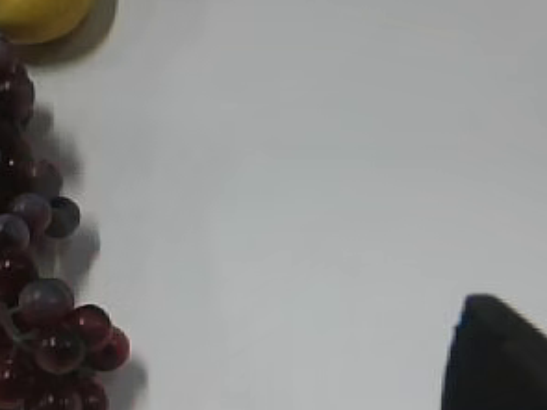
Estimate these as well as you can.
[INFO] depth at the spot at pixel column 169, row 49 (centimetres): 46.5
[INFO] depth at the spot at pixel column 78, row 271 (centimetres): 39.0
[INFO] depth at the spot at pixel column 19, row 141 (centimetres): 38.3
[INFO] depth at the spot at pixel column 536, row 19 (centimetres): 47.6
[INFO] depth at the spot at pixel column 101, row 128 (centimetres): 43.5
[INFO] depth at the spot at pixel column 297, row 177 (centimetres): 41.9
